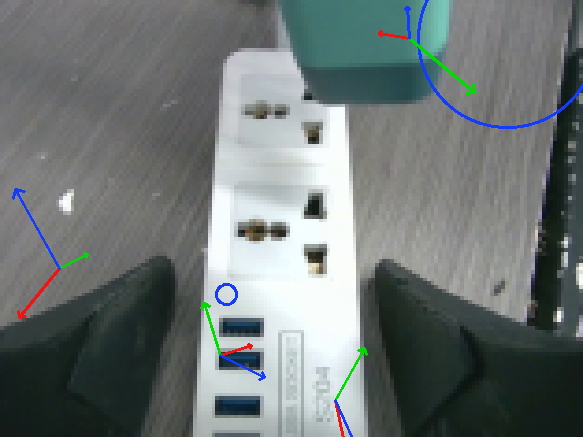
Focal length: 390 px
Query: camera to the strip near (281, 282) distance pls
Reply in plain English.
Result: From where the picture was taken, the strip near (281, 282) is about 12.4 cm away.
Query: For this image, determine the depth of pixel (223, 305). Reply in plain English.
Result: From the viewpoint of this photo, pixel (223, 305) is 12.0 cm away.
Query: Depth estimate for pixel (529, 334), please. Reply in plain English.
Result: The camera sees pixel (529, 334) at a depth of 7.8 cm.
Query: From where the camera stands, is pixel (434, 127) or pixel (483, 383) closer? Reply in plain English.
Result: In the comparison between pixel (434, 127) and pixel (483, 383), the closer to the camera is pixel (483, 383).
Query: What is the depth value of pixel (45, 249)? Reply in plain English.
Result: Pixel (45, 249) has a depth from the camera of 15.3 cm.
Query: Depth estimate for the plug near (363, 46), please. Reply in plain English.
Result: The plug near (363, 46) lies at roughly 6.0 cm from the camera.
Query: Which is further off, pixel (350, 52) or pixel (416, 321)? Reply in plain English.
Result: Between pixel (350, 52) and pixel (416, 321), the object deeper in the scene is pixel (416, 321).
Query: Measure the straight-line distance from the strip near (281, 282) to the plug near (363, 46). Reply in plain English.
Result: The vector from the strip near (281, 282) to the plug near (363, 46) has a length of 8.0 cm.
